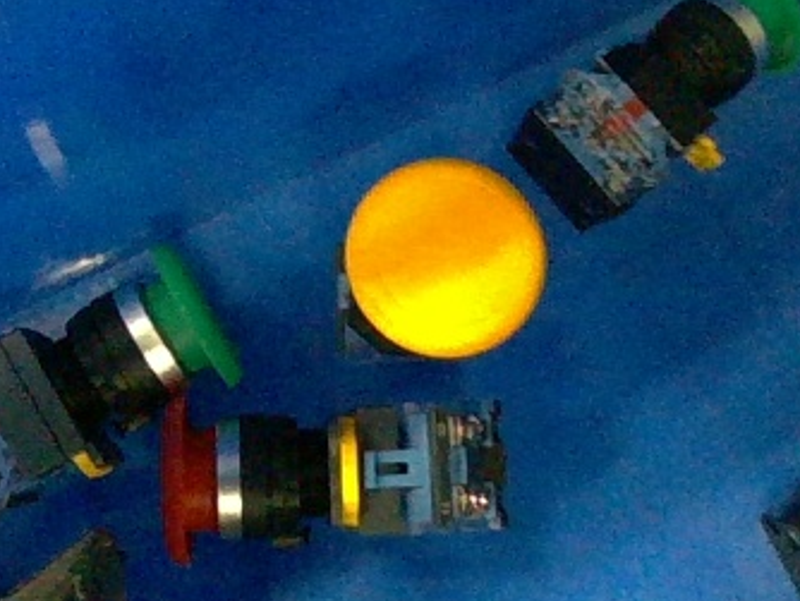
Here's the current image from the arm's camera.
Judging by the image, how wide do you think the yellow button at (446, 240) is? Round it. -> 4 centimeters.
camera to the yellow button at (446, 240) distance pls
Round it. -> 18 centimeters.
